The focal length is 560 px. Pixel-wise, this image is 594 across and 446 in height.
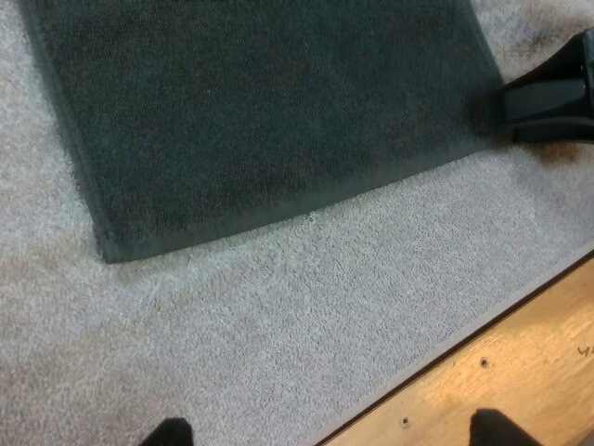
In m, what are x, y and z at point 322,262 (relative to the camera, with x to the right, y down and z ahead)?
(0.008, 0.019, 0.354)

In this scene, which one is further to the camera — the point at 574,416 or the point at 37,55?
the point at 574,416

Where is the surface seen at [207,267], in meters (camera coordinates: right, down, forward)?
(-0.059, 0.020, 0.325)

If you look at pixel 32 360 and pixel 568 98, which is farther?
pixel 568 98

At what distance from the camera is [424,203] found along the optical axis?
39.1 centimetres

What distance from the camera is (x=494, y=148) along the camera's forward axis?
1.389 ft

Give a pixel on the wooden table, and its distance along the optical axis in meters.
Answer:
(520, 372), 0.392 meters

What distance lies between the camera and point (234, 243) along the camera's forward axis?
0.335 m

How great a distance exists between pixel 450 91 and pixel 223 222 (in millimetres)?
198

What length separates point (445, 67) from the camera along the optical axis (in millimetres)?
414

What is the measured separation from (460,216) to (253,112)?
0.163 m

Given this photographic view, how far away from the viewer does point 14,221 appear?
294mm

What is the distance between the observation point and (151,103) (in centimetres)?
32.7

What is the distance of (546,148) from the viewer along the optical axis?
1.453 feet

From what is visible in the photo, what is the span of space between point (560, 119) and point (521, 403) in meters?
0.192

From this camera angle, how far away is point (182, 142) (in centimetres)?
32.9

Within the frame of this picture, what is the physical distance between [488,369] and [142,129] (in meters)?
0.270
